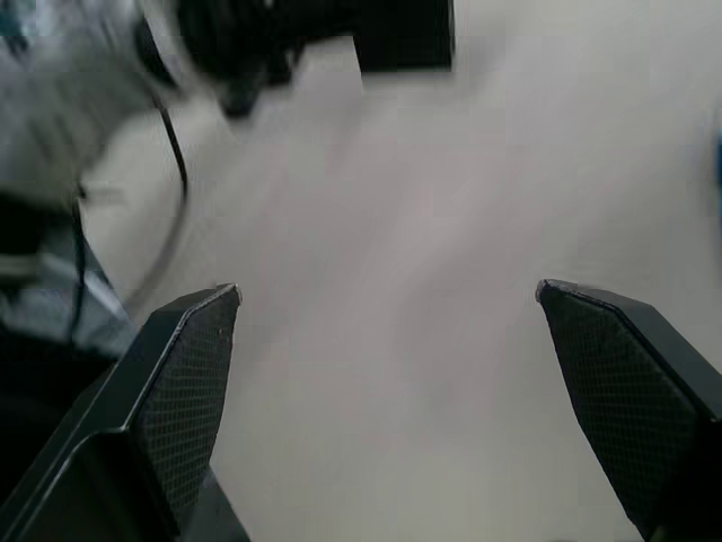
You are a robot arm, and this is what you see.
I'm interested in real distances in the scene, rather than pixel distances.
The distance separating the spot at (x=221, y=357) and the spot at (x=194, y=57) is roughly 168 millimeters.
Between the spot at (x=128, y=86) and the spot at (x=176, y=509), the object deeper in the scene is the spot at (x=128, y=86).
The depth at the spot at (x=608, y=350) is 76 millimeters.
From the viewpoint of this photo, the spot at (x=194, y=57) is 202 millimeters away.
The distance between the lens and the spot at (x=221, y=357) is 88 millimeters.
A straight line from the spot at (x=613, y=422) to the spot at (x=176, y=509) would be 71 millimeters long.
